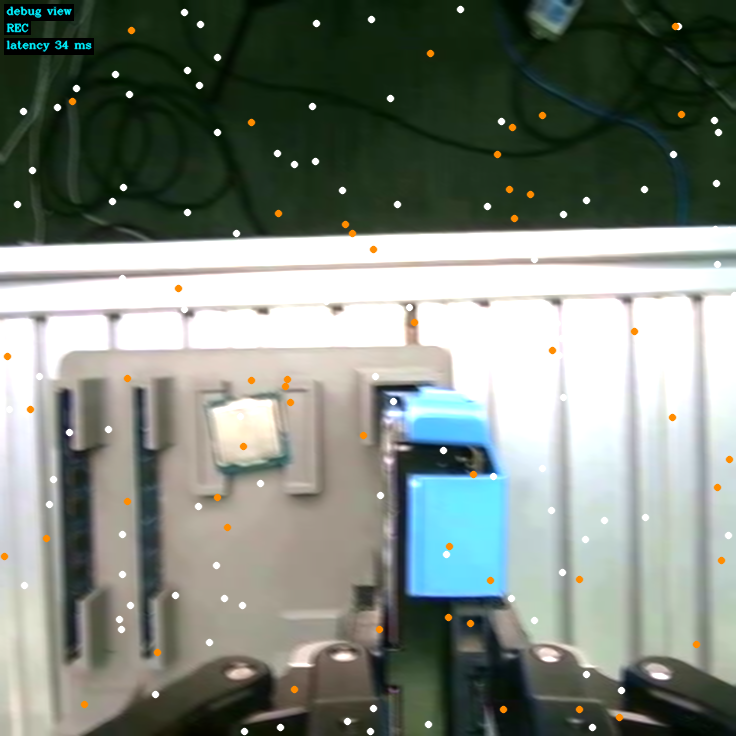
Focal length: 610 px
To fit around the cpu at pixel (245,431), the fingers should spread 3.7 centimeters.
